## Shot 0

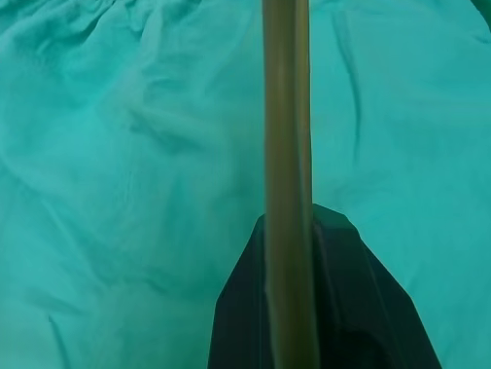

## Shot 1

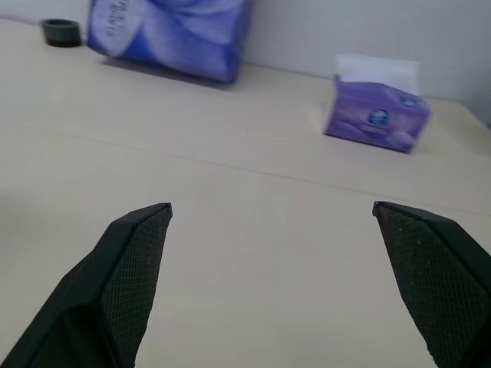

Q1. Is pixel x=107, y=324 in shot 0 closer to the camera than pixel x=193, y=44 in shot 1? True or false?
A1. True

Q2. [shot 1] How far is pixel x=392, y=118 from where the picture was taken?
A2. 402 millimetres

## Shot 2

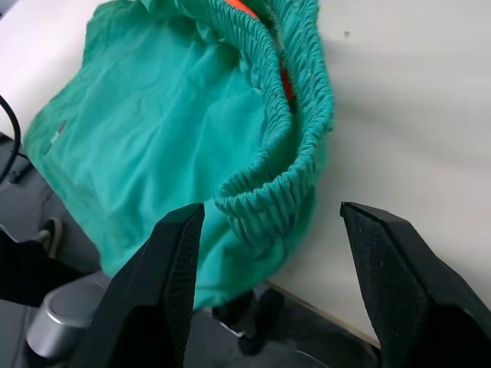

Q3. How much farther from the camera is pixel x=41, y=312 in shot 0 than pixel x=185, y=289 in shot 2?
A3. 71 millimetres

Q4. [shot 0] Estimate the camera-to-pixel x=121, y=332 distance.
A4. 128 millimetres

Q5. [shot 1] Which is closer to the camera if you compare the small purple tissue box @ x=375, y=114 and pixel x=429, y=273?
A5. Pixel x=429, y=273

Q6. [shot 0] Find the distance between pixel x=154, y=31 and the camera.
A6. 173 millimetres

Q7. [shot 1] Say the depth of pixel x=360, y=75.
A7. 431 millimetres

